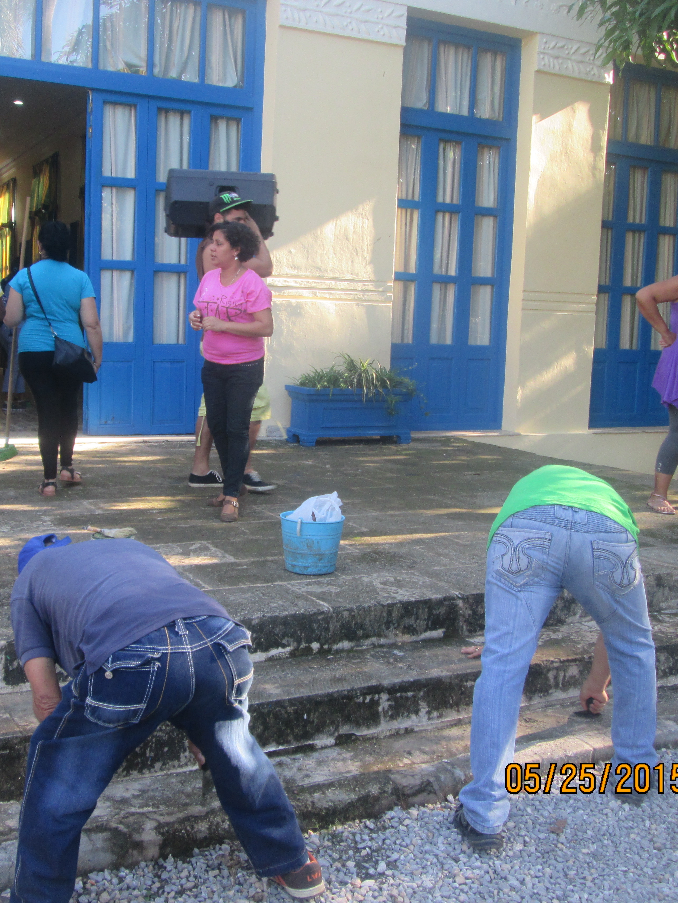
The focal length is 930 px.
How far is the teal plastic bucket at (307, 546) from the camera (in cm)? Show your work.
Edge pixels: (292, 511), (292, 572)
Physical size ≈ 26.3 cm
Size in pixels = 572 - 511 = 61 px
Distance from the camera = focal length × physical size / size in pixels = 930 × 26.3 / 61 = 401.0 cm
